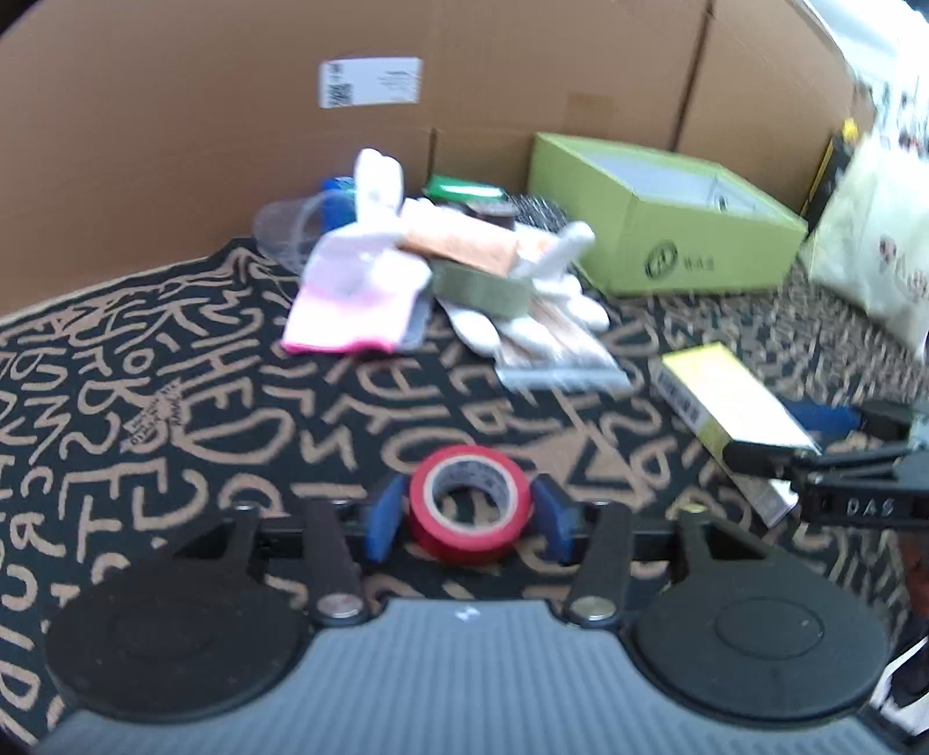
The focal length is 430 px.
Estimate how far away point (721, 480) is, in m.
0.198
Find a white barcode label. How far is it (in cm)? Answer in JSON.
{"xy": [349, 82], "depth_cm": 26.7}
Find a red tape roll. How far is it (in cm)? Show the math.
Position in the image: (453, 467)
Endpoints: (470, 445), (470, 563)
Size in pixels = 563 - 445 = 118 px
Actual size: about 4.4 cm
Distance = focal length * actual size / size in pixels = 430 * 4.4 / 118 = 16.0 cm
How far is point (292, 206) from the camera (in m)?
0.266
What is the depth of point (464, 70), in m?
0.298
